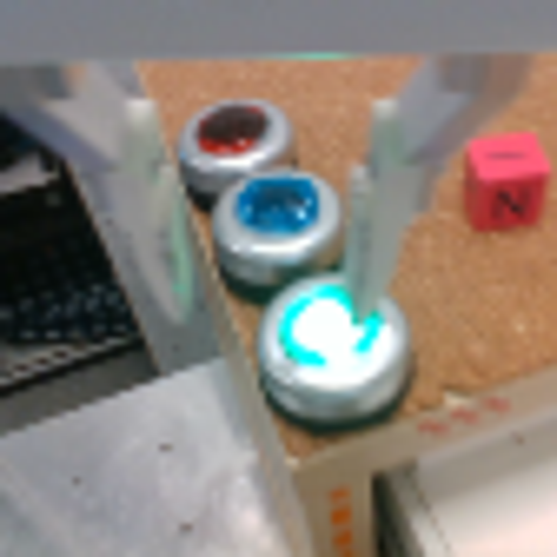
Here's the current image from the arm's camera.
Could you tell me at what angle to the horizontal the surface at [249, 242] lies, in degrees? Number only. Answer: 21
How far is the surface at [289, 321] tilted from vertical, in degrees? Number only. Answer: 83
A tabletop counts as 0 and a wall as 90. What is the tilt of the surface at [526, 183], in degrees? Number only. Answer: 88
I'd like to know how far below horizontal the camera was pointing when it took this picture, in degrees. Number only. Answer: 48
